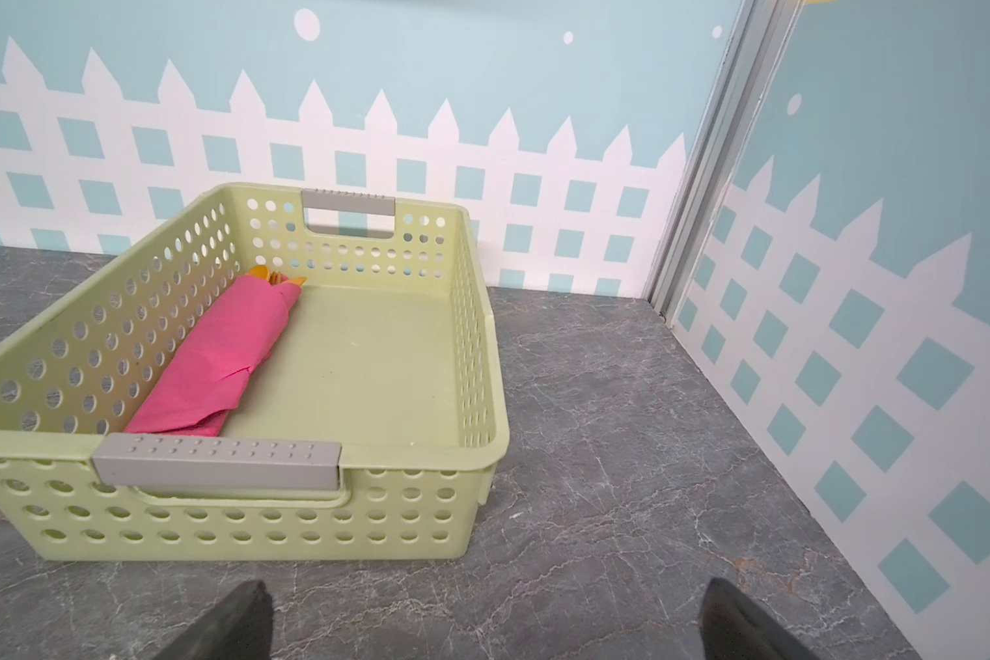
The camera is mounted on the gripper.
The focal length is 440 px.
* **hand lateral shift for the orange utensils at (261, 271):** 18.6 centimeters left.
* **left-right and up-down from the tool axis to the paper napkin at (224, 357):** 16.7 centimeters left; 3.8 centimeters down.
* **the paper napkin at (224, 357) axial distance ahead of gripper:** 19.6 centimeters.
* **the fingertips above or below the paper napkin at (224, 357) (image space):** Below.
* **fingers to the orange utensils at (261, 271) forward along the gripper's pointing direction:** 30.6 centimeters.
